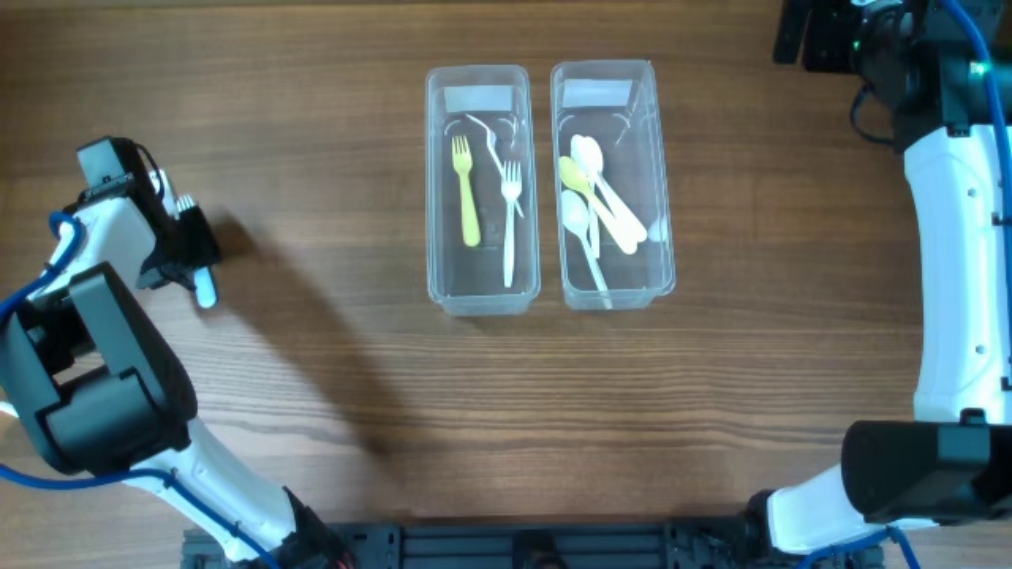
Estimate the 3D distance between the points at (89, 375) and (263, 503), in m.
0.213
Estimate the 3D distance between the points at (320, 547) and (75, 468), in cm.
28.3
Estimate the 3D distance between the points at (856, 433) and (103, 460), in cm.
52.1
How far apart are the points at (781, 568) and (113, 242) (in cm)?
69.7
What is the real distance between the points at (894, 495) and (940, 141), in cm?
21.8
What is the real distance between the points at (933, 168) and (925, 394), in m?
0.140
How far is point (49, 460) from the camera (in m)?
0.479
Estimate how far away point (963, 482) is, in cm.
41.6
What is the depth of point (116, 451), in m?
0.499
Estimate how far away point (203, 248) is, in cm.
84.8
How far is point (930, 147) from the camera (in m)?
0.448
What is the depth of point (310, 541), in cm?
69.9
